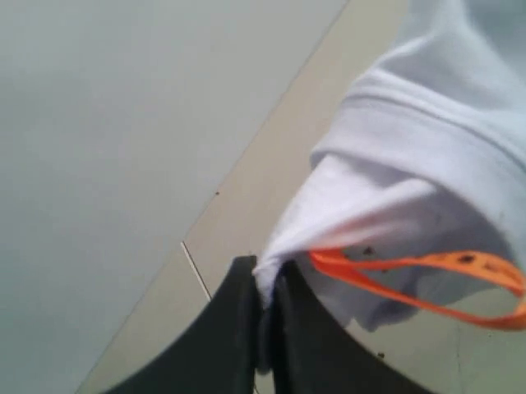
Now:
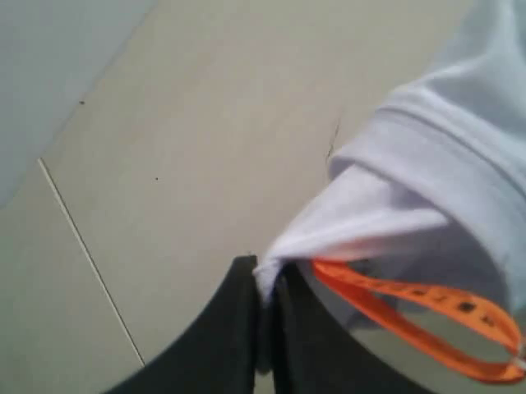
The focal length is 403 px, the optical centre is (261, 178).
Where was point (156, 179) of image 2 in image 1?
hidden
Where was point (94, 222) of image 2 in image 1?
hidden
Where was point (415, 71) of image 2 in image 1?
out of view
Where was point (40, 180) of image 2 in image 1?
[184, 260]
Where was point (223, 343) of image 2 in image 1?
on the gripper
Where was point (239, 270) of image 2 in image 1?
on the gripper
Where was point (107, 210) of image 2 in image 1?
hidden
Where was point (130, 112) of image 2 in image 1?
[263, 201]
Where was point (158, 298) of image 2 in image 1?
hidden
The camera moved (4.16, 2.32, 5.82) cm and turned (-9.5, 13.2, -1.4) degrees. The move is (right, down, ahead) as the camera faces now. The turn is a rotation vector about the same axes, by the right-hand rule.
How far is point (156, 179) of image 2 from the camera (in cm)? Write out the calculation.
Same point in image 1: hidden, so can't triangulate
Depth by eye ≈ 55.0 cm
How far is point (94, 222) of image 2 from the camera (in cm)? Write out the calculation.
Same point in image 1: hidden, so can't triangulate
Depth by eye ≈ 59.9 cm
